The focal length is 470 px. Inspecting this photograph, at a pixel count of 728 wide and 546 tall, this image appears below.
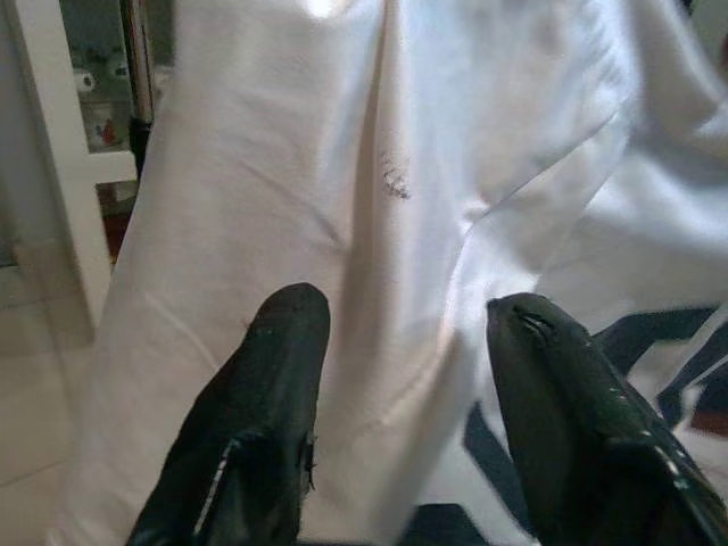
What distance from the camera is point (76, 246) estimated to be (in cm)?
97.7

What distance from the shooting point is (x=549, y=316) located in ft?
0.262

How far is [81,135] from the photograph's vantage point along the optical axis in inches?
36.03

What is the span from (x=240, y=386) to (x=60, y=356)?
112.1 centimetres

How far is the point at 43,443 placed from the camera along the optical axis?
89.6cm

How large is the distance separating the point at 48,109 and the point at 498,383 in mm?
1066

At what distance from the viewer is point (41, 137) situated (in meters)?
0.923

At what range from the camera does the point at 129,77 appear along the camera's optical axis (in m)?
0.355

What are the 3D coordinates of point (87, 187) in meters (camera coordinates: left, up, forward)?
(0.584, 0.184, 0.950)

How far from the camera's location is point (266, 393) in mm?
65

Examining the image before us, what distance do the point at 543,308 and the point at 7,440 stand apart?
1133mm

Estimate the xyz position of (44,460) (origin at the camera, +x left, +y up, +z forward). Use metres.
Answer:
(0.623, -0.358, 0.882)

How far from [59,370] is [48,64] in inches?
24.00

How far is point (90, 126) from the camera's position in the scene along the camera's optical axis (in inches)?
37.89

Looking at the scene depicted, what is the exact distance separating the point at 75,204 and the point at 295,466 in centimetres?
108.7

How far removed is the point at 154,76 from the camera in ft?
1.144

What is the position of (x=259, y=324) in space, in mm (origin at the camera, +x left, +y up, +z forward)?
(19, -9, 81)
